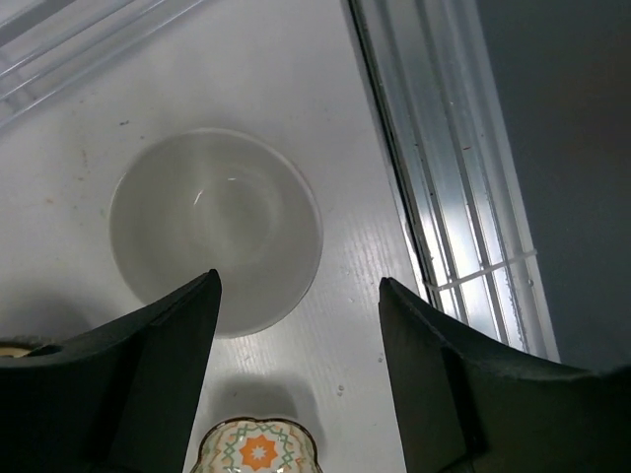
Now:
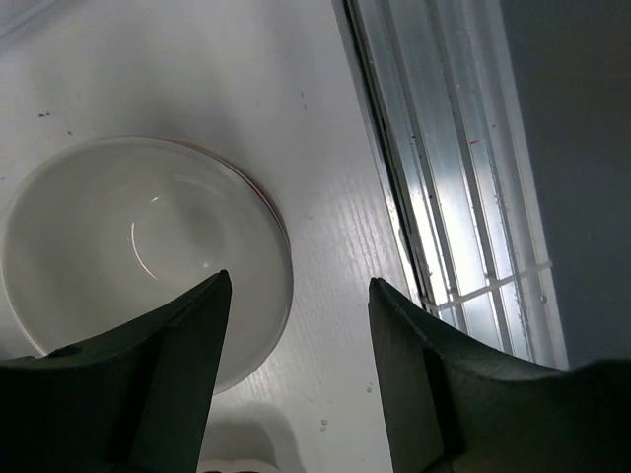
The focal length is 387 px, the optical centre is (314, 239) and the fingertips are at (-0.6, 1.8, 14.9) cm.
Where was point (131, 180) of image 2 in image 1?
[197, 168]
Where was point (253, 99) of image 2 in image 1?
[288, 112]
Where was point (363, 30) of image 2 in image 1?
[374, 59]
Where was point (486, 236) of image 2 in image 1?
[479, 227]
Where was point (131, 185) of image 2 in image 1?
[196, 172]
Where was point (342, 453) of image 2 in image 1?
[356, 417]
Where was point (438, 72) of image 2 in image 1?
[435, 92]
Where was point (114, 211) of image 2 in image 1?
[183, 191]
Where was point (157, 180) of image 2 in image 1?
[216, 169]
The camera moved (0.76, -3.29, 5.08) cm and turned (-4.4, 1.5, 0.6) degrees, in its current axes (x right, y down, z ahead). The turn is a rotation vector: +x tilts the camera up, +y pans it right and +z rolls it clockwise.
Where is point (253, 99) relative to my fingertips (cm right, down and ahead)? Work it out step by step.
In image 1: (288, 112)
Lens distortion: small
With the camera's turn undone = (288, 112) rotated by (4.4, -1.5, -0.6) degrees = (275, 78)
Parallax in x = 275 - 253 = 22 px
Pixels from centre = 275 - 314 = -39 px
Depth = (focal length * move right - pixels from centre * move ahead) / parallax = (387 * 0.76 - (-39) * 5.08) / 22 = (294.12 - (-198.12)) / 22 = 492.24 / 22 = 22.4 cm
Right of the camera = (x - centre x) * depth / focal length = (253 - 314) * 22.4 / 387 = -3.5 cm
Down from the camera = (y - centre y) * depth / focal length = (99 - 239) * 22.4 / 387 = -8.1 cm
Offset = (right, down, depth) - fingertips = (-3.5, -8.1, 22.4) - (-0.6, 1.8, 14.9) = (-2.9, -9.9, 7.5) cm
Between the fingers? no
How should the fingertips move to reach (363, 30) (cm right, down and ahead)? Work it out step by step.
In image 1: (374, 59)
Lens distortion: small
With the camera's turn undone = (374, 59) rotated by (4.4, -1.5, -0.6) degrees = (364, 22)
Parallax in y = 22 - 30 = -8 px, too small to triangulate
Depth by eye ≈ 23.4 cm
Right of the camera ≈ 3.0 cm
Down from the camera ≈ -12.8 cm
Offset = (right, down, depth) - fingertips = (3.0, -12.8, 23.4) - (-0.6, 1.8, 14.9) = (3.6, -14.6, 8.5) cm
Between the fingers? no
